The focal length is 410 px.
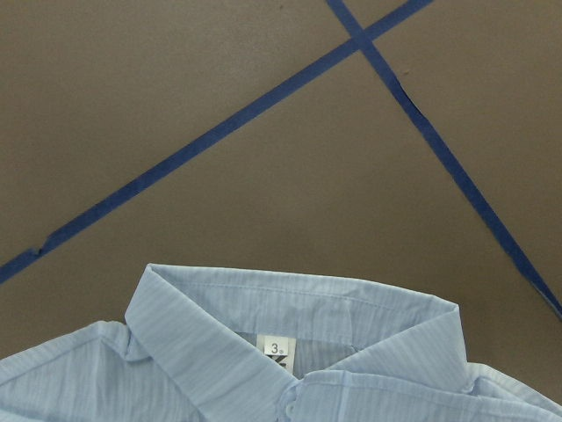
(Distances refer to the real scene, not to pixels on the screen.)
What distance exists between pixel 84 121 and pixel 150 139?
0.048m

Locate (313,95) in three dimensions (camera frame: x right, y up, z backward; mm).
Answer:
(21, 79, -281)

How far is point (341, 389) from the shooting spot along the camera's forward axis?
24.2 cm

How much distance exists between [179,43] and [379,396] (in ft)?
0.872

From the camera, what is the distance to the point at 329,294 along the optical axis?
0.260 m

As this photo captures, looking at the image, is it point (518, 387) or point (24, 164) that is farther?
point (24, 164)

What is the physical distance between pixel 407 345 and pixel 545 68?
0.213 m

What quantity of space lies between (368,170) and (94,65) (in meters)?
0.205

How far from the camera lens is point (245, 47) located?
0.938ft

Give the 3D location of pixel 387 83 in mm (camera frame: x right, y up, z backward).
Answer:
(73, 87, -281)

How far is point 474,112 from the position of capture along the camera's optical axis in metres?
0.278

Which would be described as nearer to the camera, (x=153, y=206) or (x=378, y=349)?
(x=378, y=349)

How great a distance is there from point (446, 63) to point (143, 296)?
0.846 feet

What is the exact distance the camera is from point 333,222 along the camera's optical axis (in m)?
0.272

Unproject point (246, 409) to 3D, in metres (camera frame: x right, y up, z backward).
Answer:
(-0.022, -0.123, -0.251)

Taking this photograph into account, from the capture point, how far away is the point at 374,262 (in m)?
0.269

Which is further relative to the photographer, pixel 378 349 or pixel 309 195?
pixel 309 195

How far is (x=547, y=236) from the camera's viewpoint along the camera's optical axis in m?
0.269

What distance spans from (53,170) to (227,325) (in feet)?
0.521

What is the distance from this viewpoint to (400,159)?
0.904 ft

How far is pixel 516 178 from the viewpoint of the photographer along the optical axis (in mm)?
273
